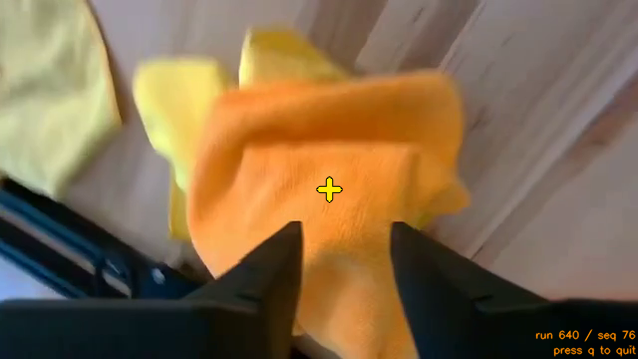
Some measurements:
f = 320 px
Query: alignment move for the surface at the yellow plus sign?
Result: Left by 0.7 cm and up by 0.6 cm.
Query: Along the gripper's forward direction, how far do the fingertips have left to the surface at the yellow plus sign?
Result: 3.0 cm.
